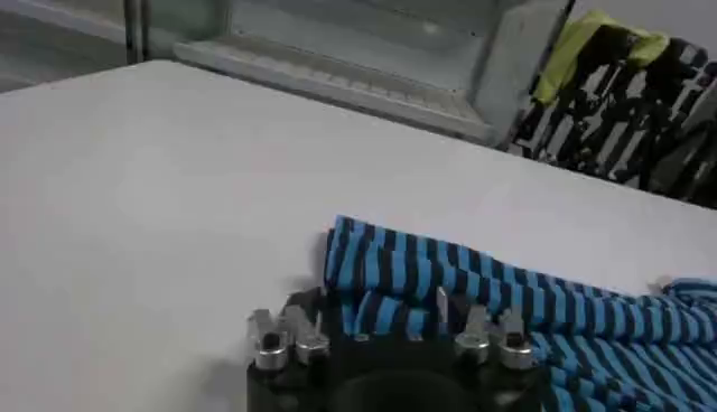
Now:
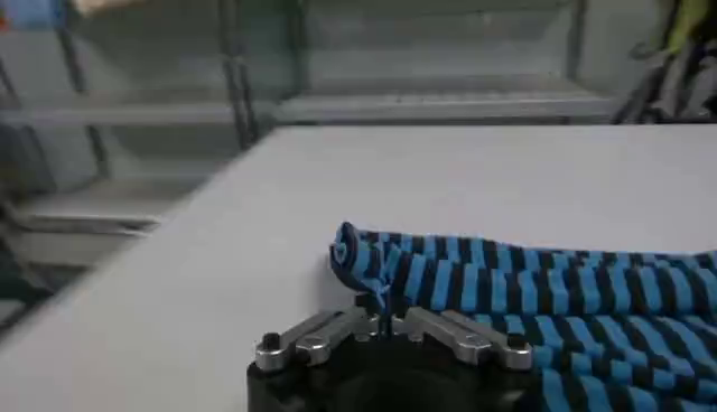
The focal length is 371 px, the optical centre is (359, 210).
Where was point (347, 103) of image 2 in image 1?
[258, 62]
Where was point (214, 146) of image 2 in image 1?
[105, 67]
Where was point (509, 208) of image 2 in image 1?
[333, 179]
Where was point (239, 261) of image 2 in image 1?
[31, 162]
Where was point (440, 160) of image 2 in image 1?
[301, 129]
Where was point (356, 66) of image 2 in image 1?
[280, 30]
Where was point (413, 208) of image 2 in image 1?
[247, 160]
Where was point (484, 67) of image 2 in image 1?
[400, 69]
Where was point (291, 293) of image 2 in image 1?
[73, 200]
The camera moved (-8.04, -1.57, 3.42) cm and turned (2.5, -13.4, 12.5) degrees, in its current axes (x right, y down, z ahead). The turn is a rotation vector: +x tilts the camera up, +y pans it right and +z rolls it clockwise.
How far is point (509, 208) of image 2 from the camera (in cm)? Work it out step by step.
Same point in image 1: (333, 179)
Lens distortion: small
With the camera's turn undone = (333, 179) rotated by (-2.5, 13.4, -12.5) degrees = (415, 192)
Disparity in x = 415 - 509 = -94 px
Pixels from centre = 415 - 359 = 56 px
Depth = (focal length · move right - pixels from centre · move ahead) / disparity = (371 · (-8.04) - 56 · 3.42) / (-94) = (-2982.84 - 191.52) / (-94) = -3174.36 / (-94) = 33.8 cm
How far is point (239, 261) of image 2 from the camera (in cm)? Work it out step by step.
Same point in image 1: (31, 162)
Lens distortion: small
With the camera's turn undone = (31, 162) rotated by (-2.5, 13.4, -12.5) degrees = (160, 237)
Disparity in x = 160 - 239 = -79 px
Pixels from centre = 160 - 359 = -199 px
Depth = (focal length · move right - pixels from centre · move ahead) / disparity = (371 · (-8.04) - (-199) · 3.42) / (-79) = (-2982.84 - (-680.58)) / (-79) = -2302.26 / (-79) = 29.1 cm
